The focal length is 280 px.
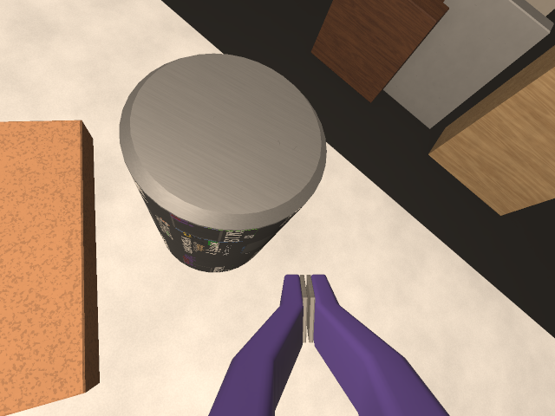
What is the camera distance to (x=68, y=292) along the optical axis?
141 mm

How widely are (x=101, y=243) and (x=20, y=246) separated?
38 millimetres

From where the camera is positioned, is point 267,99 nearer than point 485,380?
Yes

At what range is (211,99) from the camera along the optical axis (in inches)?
3.88

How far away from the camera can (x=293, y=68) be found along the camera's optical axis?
143.1 centimetres

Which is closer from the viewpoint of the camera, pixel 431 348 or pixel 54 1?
pixel 431 348

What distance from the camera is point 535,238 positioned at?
145.2 centimetres

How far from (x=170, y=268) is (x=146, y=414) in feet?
0.257

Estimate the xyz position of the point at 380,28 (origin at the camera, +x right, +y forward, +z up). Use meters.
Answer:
(0.449, 1.208, 0.786)

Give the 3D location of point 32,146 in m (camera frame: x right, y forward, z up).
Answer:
(-0.142, 0.161, 0.036)

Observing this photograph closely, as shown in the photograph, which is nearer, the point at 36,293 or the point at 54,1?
the point at 36,293

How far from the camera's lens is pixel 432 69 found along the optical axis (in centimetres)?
132.6

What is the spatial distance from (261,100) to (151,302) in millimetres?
137

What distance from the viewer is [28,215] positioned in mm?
148

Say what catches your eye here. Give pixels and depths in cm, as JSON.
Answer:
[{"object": "can", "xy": [220, 156], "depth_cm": 9.2}]

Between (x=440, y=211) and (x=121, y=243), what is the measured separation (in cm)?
147.9

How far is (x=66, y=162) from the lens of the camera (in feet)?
0.533

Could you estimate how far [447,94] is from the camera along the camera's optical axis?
1.361 meters
